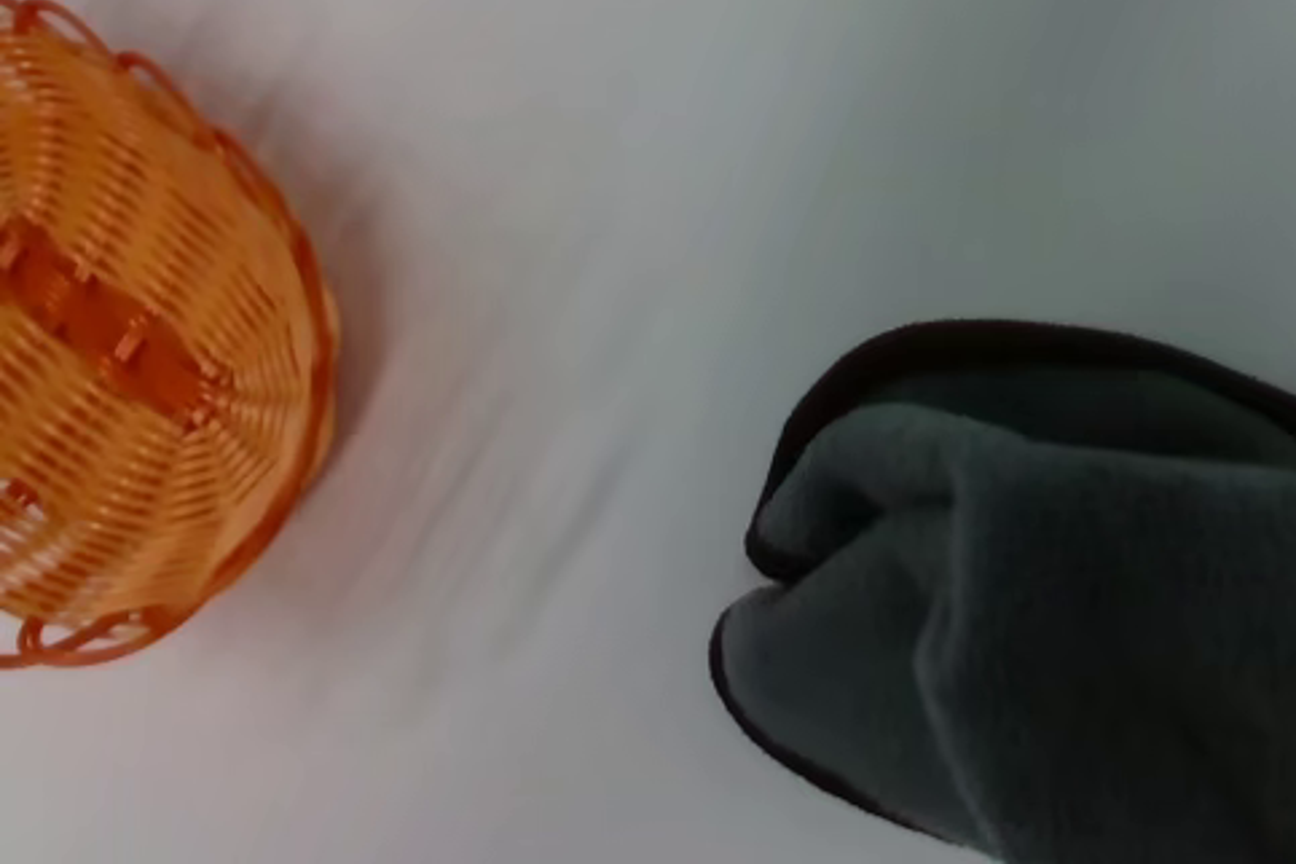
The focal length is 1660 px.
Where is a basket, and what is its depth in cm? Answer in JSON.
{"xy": [170, 334], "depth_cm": 34.3}
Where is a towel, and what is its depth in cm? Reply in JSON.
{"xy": [1117, 602], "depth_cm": 23.9}
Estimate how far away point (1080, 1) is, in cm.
33.9
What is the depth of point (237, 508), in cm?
34.3
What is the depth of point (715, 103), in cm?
34.9
